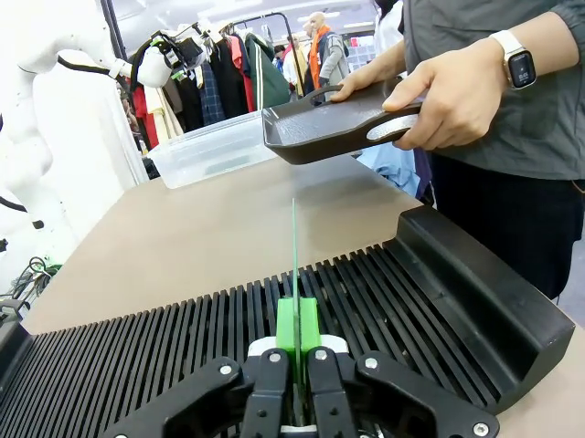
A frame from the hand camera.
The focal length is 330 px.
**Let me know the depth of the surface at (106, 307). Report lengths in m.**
~0.335 m.

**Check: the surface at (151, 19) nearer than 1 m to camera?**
No.

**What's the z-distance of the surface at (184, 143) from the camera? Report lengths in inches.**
~27.4 in.

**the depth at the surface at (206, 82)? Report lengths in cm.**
~171.3 cm.

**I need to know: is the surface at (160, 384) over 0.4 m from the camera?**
No.

